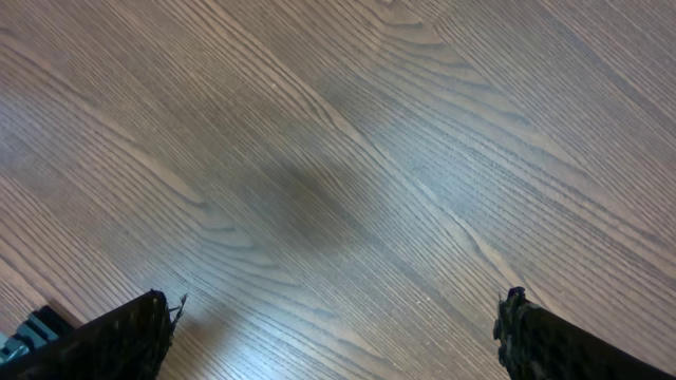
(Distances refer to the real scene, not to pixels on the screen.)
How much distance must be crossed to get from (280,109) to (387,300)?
0.753 ft

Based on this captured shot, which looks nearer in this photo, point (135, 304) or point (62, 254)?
point (135, 304)

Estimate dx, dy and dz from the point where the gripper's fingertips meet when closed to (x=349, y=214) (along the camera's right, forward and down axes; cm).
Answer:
(1.0, 26.4, -0.9)

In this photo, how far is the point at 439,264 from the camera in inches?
14.17

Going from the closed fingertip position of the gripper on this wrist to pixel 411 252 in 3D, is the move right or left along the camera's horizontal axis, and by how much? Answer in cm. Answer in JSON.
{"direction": "right", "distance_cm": 7.6}

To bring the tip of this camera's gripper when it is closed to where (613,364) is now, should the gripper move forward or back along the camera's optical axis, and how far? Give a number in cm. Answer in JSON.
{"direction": "back", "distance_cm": 3.5}

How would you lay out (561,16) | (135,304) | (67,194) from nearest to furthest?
1. (135,304)
2. (561,16)
3. (67,194)

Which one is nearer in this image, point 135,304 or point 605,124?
point 135,304

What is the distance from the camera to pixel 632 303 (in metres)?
0.36

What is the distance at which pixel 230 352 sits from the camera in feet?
1.22

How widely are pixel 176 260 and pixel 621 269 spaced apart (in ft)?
1.54

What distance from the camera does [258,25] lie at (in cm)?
34.9

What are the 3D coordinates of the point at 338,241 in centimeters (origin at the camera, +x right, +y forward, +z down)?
(-0.2, 36.1, 5.3)

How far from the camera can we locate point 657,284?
35.6 cm

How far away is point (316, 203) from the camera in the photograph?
0.36 meters

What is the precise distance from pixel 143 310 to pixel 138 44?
36.2 centimetres

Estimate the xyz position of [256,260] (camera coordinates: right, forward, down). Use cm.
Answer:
(-8.9, 36.4, 7.4)

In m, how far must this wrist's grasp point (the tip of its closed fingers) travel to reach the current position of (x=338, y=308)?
0.29

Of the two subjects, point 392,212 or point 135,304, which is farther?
point 392,212

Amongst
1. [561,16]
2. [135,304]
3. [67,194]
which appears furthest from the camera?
[67,194]

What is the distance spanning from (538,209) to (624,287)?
0.12 m

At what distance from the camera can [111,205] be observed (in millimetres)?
364

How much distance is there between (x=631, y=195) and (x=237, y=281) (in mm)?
422

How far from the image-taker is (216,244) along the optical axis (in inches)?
14.34

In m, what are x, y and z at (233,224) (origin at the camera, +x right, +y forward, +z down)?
(-0.112, 0.362, 0.036)

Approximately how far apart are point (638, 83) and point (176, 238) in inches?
19.81

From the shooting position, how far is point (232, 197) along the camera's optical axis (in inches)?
14.19
